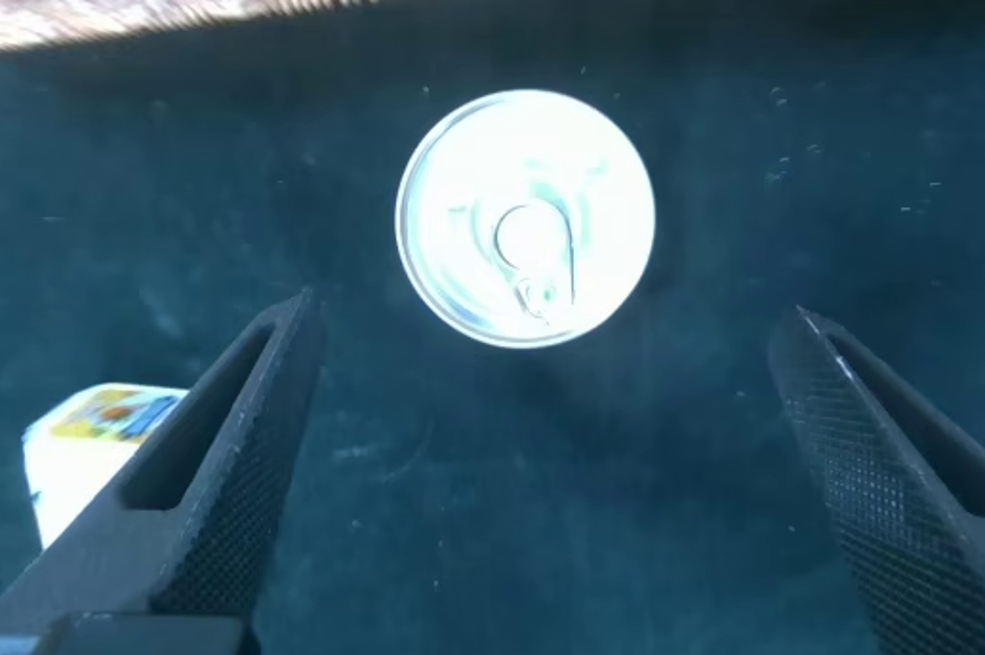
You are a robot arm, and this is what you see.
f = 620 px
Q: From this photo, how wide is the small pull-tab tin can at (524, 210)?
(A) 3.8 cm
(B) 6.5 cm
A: (B) 6.5 cm
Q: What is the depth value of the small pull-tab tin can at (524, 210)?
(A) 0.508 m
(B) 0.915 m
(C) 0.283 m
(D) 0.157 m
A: (D) 0.157 m
